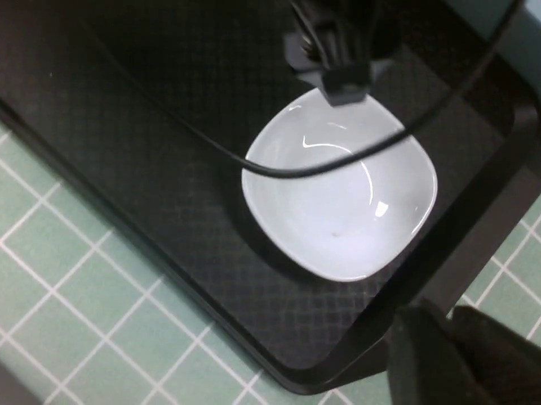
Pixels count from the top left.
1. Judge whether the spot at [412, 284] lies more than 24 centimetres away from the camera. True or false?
True.
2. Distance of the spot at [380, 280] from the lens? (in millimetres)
Around 385 millimetres.
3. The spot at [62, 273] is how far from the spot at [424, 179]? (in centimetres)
Around 26.7 centimetres.
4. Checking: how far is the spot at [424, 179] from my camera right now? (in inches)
Around 15.1 inches.
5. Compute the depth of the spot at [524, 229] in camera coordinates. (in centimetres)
Around 42.0 centimetres.
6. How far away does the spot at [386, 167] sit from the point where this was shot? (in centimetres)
Around 38.1 centimetres.
